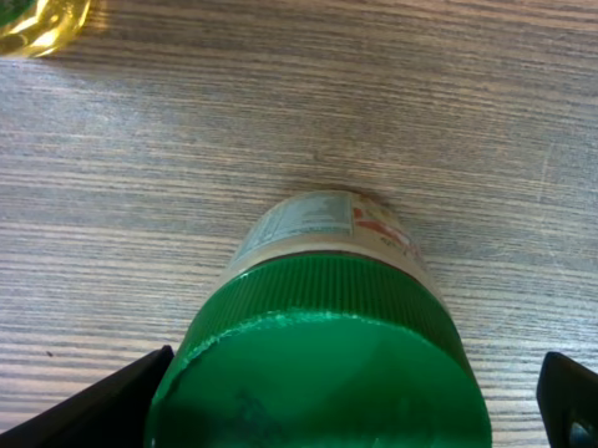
The Euclidean distance from the gripper fingertips to the green-lidded jar located at [320, 362] is 3cm.
